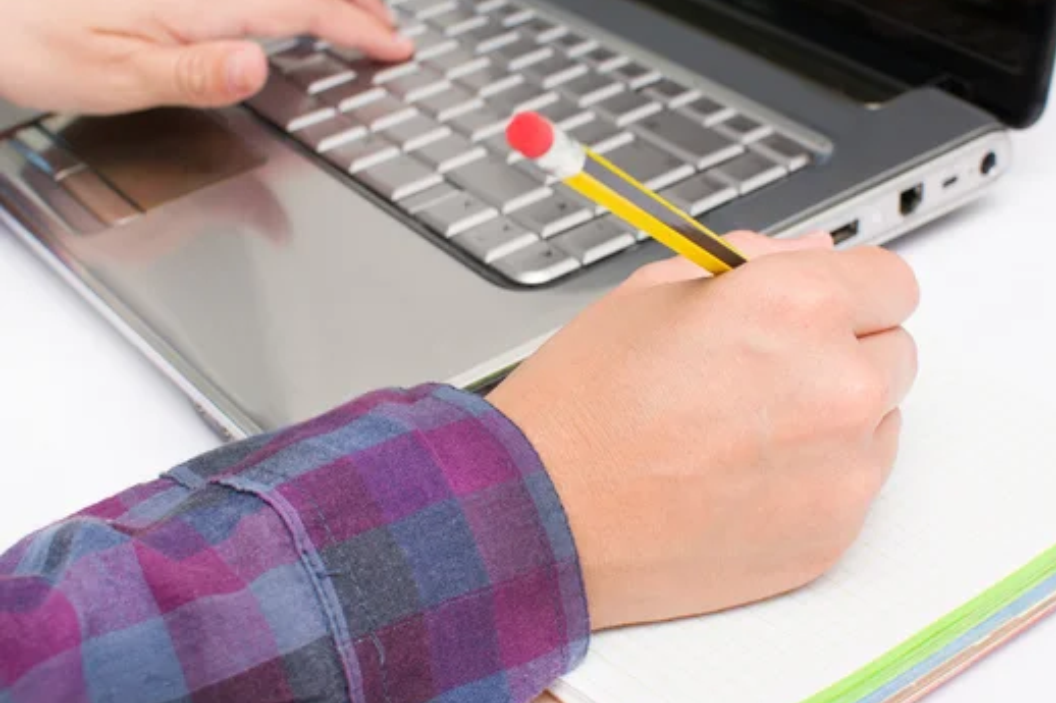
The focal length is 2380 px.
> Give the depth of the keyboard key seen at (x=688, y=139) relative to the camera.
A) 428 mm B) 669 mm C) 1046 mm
B) 669 mm
